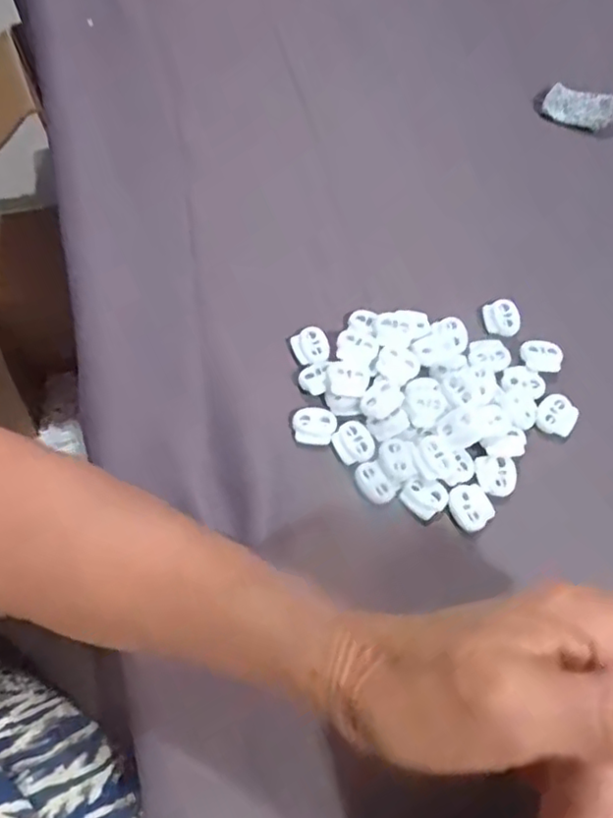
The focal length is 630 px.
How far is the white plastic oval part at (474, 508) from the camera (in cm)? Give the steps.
Opposite edges: (454, 487), (482, 529)
True size ≈ 2.4 cm
Size in pixels = √((482 − 454)² + (529 − 487)²) = 50 px
Distance from the camera = focal length × true size / size in pixels = 630 × 2.4 / 50 = 30.2 cm
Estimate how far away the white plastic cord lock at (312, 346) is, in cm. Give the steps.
Opposite edges: (289, 346), (330, 346)
True size ≈ 2.2 cm
Size in pixels = 330 − 289 = 41 px
Distance from the camera = focal length × true size / size in pixels = 630 × 2.2 / 41 = 33.8 cm
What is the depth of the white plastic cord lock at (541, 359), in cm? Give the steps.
Opposite edges: (519, 356), (563, 356)
True size ≈ 2.4 cm
Size in pixels = 563 − 519 = 44 px
Distance from the camera = focal length × true size / size in pixels = 630 × 2.4 / 44 = 34.4 cm
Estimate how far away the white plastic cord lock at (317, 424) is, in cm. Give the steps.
Opposite edges: (291, 426), (337, 426)
True size ≈ 2.4 cm
Size in pixels = 337 − 291 = 46 px
Distance from the camera = focal length × true size / size in pixels = 630 × 2.4 / 46 = 32.9 cm
